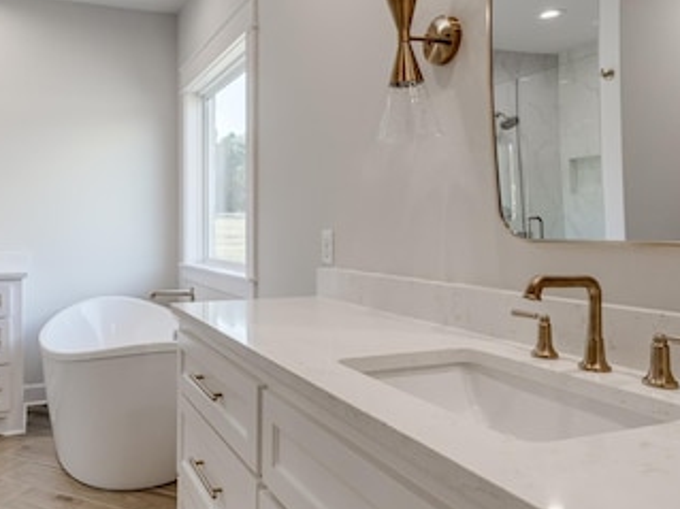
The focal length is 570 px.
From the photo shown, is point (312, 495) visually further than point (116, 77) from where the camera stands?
No

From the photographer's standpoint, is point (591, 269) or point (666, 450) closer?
point (666, 450)

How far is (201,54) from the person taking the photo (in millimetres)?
3208

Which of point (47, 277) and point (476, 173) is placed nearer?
point (476, 173)

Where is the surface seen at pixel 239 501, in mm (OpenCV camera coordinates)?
(-217, 510, 1188)

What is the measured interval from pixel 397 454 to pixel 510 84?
2.88 feet

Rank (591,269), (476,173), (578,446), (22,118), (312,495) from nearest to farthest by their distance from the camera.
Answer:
(578,446)
(312,495)
(591,269)
(476,173)
(22,118)

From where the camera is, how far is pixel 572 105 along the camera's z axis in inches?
46.3

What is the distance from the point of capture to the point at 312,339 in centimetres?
120

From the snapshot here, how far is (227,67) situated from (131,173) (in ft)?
3.81

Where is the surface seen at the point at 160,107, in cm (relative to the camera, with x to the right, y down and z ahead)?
(-127, -103, 382)

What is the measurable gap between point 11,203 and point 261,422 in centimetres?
307

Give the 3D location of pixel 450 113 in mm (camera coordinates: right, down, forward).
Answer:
(249, -339, 1429)

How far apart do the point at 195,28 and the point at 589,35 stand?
2833mm

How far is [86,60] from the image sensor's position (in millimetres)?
3570

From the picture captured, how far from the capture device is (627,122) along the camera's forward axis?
1.09 meters

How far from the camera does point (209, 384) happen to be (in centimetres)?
137

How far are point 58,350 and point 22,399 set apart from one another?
84cm

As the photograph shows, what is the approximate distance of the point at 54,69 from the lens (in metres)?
3.46

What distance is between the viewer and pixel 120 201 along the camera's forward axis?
146 inches

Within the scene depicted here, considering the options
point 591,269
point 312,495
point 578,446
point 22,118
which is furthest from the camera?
point 22,118

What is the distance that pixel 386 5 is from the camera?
63.5 inches

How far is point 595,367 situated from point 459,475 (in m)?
0.51
